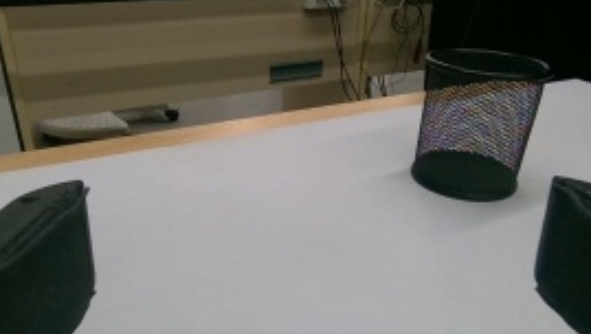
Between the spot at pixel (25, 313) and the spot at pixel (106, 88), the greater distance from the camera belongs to the spot at pixel (106, 88).
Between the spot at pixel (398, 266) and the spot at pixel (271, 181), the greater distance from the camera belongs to the spot at pixel (271, 181).
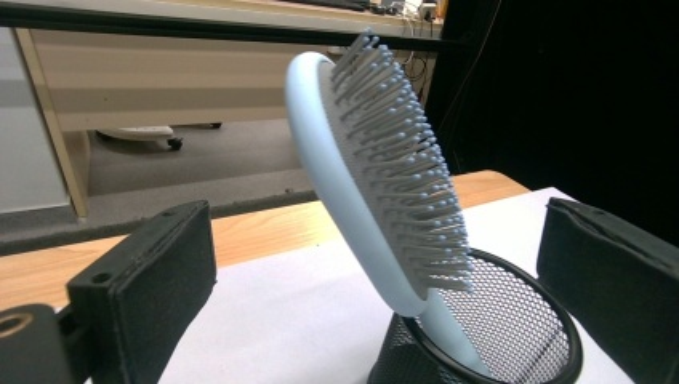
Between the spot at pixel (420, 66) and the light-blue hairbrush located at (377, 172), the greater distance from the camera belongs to the spot at pixel (420, 66).
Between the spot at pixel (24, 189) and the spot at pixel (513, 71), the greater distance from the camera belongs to the spot at pixel (513, 71).
